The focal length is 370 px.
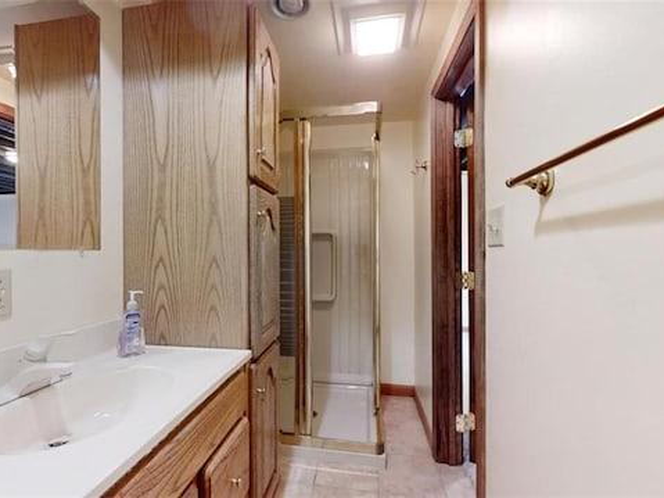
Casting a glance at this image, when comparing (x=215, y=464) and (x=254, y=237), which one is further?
(x=254, y=237)

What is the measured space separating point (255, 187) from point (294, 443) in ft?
4.75

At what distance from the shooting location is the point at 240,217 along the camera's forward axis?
131 centimetres

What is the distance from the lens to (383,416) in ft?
8.23

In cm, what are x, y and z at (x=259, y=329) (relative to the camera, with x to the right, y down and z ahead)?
(-28, 31, 139)

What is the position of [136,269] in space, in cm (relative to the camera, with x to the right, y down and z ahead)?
(-74, 8, 133)

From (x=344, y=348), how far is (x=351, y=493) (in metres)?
1.14

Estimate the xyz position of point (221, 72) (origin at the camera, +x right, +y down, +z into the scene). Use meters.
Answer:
(-0.41, -0.64, 1.32)

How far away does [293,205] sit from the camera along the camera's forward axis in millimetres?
2228

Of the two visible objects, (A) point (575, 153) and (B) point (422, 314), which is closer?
(A) point (575, 153)

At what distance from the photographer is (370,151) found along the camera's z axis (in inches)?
98.2

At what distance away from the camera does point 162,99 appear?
133cm

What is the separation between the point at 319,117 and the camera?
2166mm

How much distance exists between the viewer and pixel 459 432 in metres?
1.96

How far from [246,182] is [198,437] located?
831 millimetres

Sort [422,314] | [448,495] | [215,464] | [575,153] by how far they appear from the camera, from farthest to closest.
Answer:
[422,314], [448,495], [215,464], [575,153]

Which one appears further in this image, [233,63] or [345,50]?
[345,50]

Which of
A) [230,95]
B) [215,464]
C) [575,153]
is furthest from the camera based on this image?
[230,95]

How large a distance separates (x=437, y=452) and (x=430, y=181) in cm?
146

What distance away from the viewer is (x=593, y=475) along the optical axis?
28.3 inches

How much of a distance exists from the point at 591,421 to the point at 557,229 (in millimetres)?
381

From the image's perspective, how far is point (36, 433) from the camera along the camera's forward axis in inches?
31.0

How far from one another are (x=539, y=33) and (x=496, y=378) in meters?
0.95
